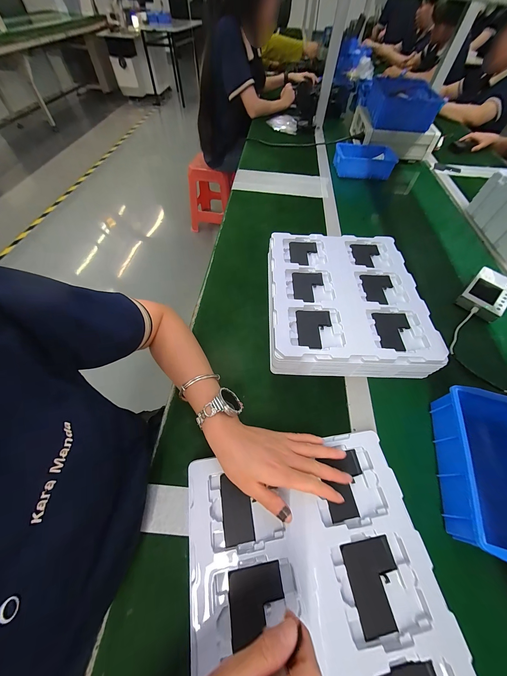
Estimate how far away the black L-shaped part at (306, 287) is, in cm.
45.5
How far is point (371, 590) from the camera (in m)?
0.27
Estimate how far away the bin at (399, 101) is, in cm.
91.1
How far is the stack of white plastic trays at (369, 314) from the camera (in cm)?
47.7
